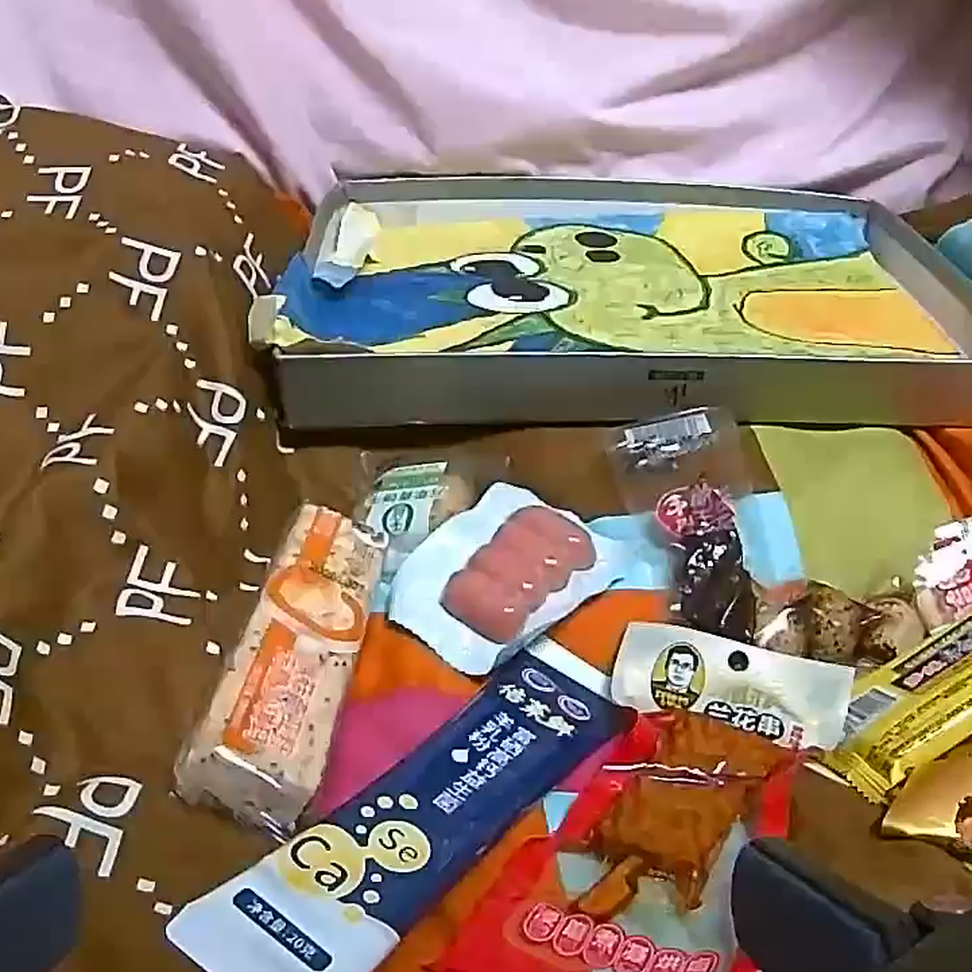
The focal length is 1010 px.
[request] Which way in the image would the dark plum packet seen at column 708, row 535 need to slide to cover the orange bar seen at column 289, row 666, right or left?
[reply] left
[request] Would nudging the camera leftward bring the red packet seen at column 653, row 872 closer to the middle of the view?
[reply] no
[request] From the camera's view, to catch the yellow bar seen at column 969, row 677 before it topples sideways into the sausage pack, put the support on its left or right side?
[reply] left
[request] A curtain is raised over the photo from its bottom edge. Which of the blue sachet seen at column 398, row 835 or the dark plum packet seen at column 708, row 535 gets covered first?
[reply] the blue sachet
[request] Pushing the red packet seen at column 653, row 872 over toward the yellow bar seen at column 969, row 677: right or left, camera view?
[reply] right
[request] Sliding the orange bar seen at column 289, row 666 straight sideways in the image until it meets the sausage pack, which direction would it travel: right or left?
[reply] right
